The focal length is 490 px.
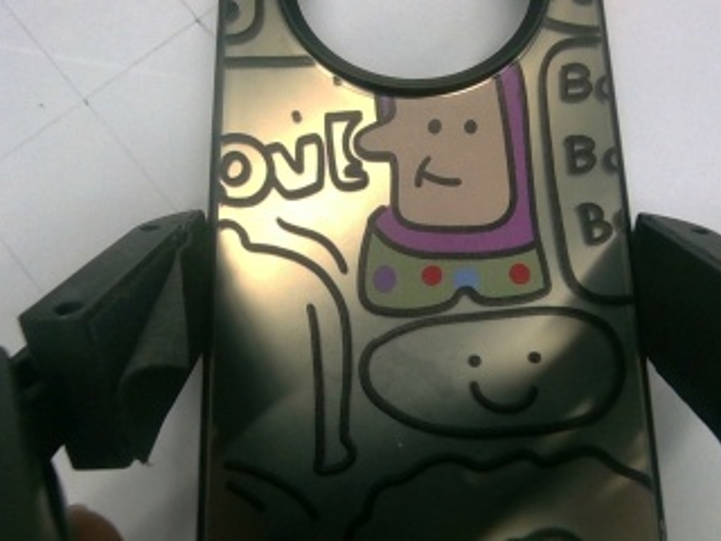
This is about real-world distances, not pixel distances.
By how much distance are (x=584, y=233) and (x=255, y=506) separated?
0.231ft

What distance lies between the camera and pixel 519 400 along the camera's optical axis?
0.256ft

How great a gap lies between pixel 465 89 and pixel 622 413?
0.205 feet

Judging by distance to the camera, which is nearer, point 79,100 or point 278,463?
point 278,463

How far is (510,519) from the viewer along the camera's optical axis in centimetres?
7.5

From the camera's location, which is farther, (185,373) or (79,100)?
(79,100)

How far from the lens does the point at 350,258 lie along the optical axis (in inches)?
3.30

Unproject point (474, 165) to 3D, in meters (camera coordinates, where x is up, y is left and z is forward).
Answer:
(0.019, -0.020, 0.086)

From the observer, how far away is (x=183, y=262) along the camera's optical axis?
8.2cm

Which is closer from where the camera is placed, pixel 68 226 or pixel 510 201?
pixel 510 201

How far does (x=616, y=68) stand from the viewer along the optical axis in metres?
0.108

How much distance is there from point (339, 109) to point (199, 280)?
0.039 metres

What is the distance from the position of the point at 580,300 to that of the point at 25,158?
11.6 cm

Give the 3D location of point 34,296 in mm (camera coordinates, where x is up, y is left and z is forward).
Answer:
(-5, 66, 103)

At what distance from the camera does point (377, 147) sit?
8.7 centimetres

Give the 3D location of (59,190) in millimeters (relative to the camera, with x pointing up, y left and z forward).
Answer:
(17, 64, 107)

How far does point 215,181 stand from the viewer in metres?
0.087

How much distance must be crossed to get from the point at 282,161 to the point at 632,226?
63 millimetres

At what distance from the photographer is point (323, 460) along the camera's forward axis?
0.078 metres

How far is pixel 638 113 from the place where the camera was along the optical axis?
106 mm

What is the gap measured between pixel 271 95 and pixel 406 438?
64 millimetres
